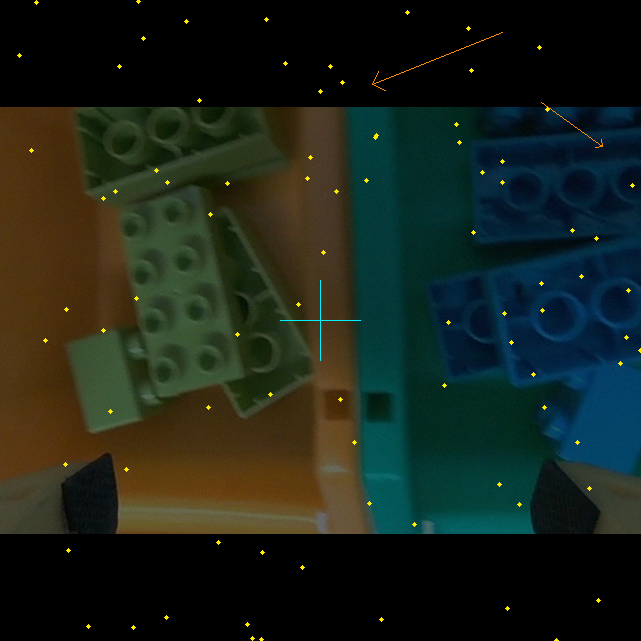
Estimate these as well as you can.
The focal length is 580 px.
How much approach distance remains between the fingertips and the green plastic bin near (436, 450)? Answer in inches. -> 3.3 inches
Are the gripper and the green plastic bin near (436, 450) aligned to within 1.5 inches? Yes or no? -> No
